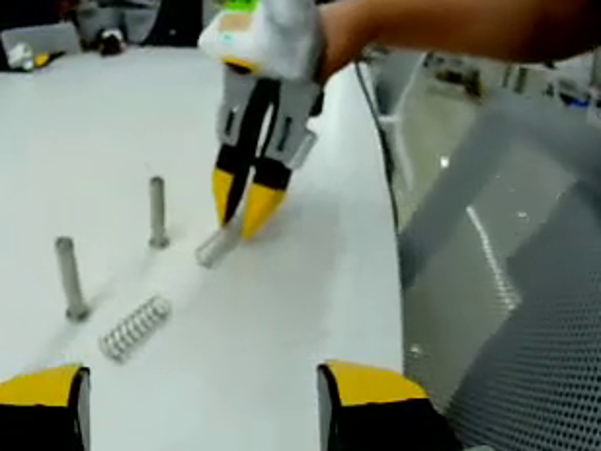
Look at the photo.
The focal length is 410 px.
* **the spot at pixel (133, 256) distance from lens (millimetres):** 304
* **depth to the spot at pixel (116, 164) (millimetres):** 453
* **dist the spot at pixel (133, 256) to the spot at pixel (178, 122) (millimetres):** 381
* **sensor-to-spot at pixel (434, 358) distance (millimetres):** 304
